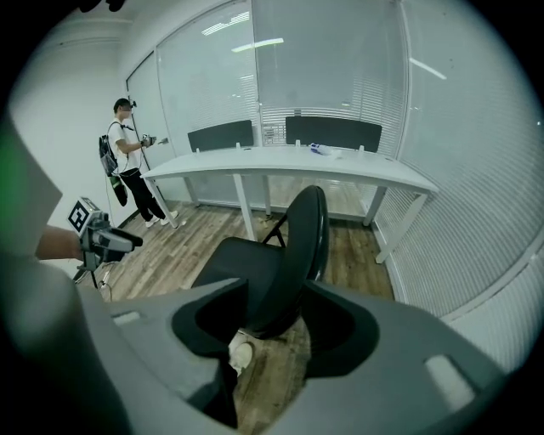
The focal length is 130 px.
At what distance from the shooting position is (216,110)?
3.142ft

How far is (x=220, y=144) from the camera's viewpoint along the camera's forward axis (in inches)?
45.34

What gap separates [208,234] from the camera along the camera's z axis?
1318mm

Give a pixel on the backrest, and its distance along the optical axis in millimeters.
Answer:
[302, 246], 204 millimeters

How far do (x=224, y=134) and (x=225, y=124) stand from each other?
0.326ft

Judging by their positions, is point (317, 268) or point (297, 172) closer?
point (317, 268)

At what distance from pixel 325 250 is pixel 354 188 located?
128.4cm

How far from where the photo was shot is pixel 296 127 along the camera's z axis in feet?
2.999

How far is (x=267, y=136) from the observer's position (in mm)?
1038

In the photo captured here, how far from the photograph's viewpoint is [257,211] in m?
1.585

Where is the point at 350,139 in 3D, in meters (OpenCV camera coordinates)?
(0.623, -0.626, 0.854)

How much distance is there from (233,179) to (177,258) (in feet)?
3.427

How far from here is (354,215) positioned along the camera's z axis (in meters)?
1.323

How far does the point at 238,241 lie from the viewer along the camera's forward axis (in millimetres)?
694

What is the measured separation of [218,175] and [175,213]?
1.476 m

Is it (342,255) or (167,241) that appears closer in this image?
(342,255)

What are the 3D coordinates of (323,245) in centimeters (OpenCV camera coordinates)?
(7.3, 4.3, 17.9)

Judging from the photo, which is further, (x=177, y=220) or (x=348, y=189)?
(x=177, y=220)
